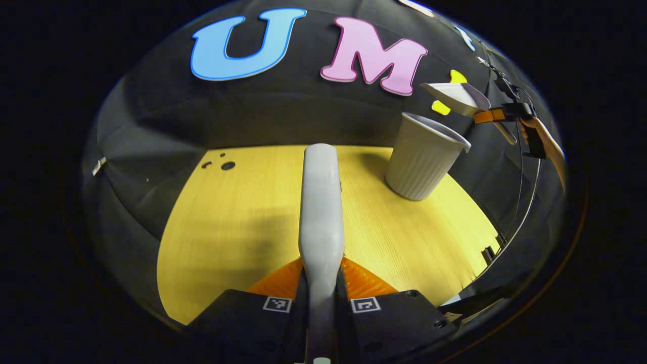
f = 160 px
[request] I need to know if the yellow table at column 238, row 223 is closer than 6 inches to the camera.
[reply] no
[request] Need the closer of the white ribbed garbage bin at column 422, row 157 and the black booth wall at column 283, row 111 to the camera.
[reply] The white ribbed garbage bin, I think.
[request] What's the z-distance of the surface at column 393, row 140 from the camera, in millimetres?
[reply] 683 millimetres.
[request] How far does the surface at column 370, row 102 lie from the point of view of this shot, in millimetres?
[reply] Roughly 515 millimetres from the viewpoint.
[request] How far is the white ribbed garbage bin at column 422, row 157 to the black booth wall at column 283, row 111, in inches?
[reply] Looks like 17.9 inches.
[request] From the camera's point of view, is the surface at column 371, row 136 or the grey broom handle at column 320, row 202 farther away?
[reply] The more distant is the surface at column 371, row 136.
